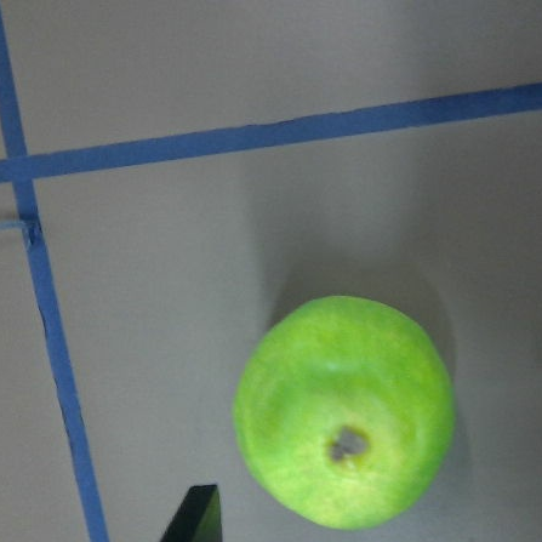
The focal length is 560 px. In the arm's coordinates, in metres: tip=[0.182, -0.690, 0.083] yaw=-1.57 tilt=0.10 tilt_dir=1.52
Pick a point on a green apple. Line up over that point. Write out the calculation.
Green apple: at (346, 411)
Where the gripper would land: (389, 477)
Offset right in the image ≈ -0.013 m
Offset up in the image ≈ 0.021 m
Image right, in the arm's axes = (cos(yaw), sin(yaw)) = (cos(-1.57), sin(-1.57)) = (0.001, -1.000)
Image up, in the arm's axes = (-sin(yaw), cos(yaw)) = (1.000, 0.001)
Move = offset right × image right + offset up × image up = -0.013 × (0.001, -1.000) + 0.021 × (1.000, 0.001) = (0.021, 0.013) m
New position = tip + move = (0.182, -0.690) + (0.021, 0.013) = (0.203, -0.677) m
Distance to move = √(0.021² + 0.013²) = 0.025 m
Lined up to begin with (within 0.02 m)? 0.025 ≥ 0.02, so no
